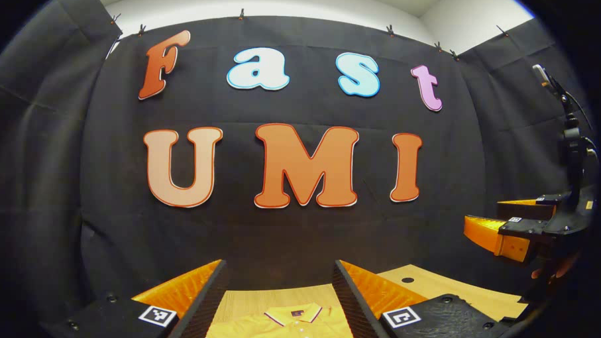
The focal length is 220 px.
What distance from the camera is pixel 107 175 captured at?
54.4cm

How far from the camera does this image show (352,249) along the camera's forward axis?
77.7 centimetres

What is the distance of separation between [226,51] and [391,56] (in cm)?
78.1

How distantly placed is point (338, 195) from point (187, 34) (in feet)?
3.431

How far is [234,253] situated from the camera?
2.197ft

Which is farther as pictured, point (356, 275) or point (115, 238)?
point (115, 238)

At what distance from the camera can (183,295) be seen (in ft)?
0.272

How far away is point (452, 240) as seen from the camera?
0.859 meters

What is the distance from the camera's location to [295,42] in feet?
2.636

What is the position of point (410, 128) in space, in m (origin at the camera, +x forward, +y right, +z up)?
(0.845, 0.496, 0.202)

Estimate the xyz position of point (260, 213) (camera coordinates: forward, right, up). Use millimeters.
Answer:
(701, -137, -172)

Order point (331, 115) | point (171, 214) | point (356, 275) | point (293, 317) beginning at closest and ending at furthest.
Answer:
point (356, 275) < point (293, 317) < point (171, 214) < point (331, 115)

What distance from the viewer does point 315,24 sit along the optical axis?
83.7 centimetres

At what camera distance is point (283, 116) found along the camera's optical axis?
74.4cm

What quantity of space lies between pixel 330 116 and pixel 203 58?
0.593 metres

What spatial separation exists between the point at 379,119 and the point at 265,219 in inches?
25.26

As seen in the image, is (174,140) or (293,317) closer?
(293,317)

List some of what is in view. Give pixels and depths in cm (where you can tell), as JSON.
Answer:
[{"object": "cable", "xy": [588, 140]}, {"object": "wooden table", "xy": [247, 303], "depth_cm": 57.5}]
